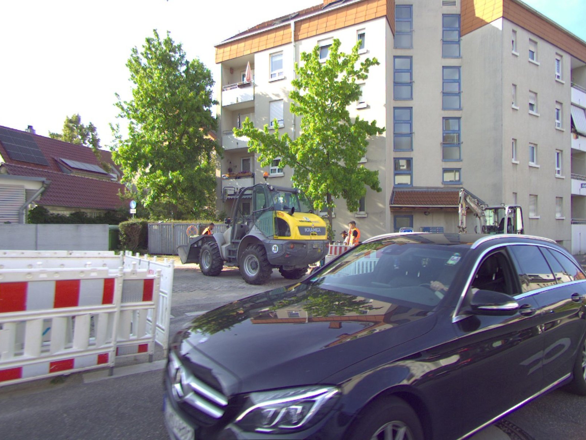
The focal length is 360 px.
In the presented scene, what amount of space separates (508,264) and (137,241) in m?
17.9

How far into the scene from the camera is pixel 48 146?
30.1 meters

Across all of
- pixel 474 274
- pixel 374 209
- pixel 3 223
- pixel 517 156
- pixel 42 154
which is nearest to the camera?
pixel 474 274

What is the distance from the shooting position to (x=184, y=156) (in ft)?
67.4

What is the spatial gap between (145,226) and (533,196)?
21.9 metres

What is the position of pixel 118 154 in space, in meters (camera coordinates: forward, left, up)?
(18.79, 9.27, 3.34)

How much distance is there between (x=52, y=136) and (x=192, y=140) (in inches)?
732

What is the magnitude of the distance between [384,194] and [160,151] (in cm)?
1209

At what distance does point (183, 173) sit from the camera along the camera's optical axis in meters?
18.2

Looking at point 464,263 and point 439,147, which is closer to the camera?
point 464,263

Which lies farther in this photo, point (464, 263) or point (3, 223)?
point (3, 223)

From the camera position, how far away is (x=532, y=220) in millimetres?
20980

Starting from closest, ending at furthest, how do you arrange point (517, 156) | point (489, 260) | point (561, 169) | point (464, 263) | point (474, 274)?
point (489, 260), point (474, 274), point (464, 263), point (517, 156), point (561, 169)

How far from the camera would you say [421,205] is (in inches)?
779

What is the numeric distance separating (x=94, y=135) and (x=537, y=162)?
4076 cm

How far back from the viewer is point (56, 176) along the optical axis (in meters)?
21.5

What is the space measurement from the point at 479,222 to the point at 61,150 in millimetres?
32983

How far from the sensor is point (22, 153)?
1056 inches

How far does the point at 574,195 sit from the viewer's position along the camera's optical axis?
83.0 ft

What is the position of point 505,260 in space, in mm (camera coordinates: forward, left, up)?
(3443, -1972, -360)

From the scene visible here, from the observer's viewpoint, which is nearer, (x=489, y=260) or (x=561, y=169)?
(x=489, y=260)

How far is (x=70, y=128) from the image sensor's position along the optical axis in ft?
123

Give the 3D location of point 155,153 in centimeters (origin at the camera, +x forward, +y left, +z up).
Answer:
(1900, 739, 345)
